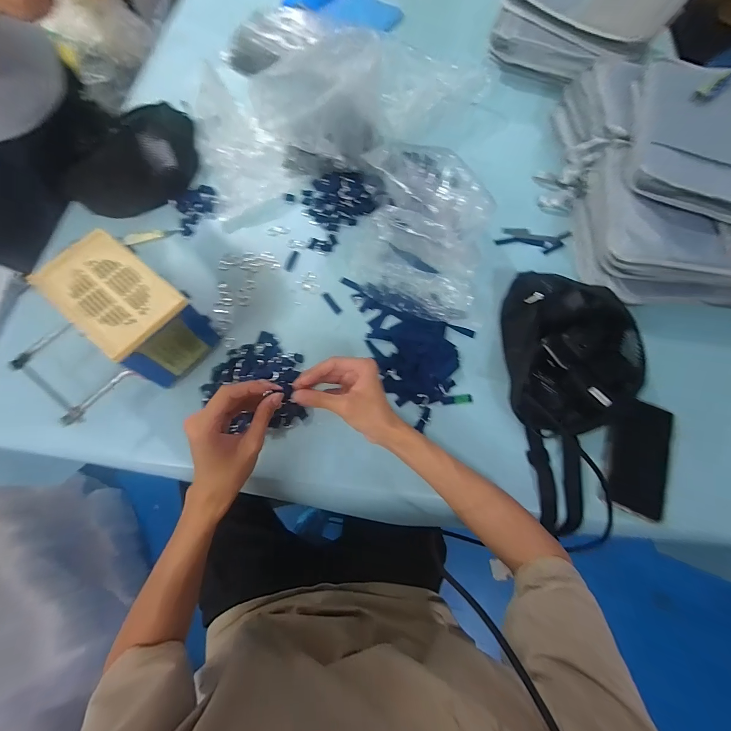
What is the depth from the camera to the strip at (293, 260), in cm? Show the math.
Opposite edges: (296, 251), (287, 271)
Actual size parallel to the image plane ≈ 4.0 cm
Apparent size = sqrt((296 - 287)^2 + (271 - 251)^2) = 22 px
Focal length ≈ 340 px
Depth = focal length * actual size / apparent size = 340 * 4.0 / 22 = 61.8 cm
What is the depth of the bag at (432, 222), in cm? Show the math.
Opposite edges: (423, 146), (423, 316)
Actual size parallel to the image plane ≈ 26.8 cm
Apparent size = 316 - 146 = 170 px
Depth = focal length * actual size / apparent size = 340 * 26.8 / 170 = 53.6 cm
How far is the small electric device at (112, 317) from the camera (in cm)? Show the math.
Opposite edges: (61, 251), (192, 369)
Actual size parallel to the image plane ≈ 25.0 cm
Apparent size = sqrt((192 - 61)^2 + (369 - 251)^2) = 176 px
Depth = focal length * actual size / apparent size = 340 * 25.0 / 176 = 48.3 cm
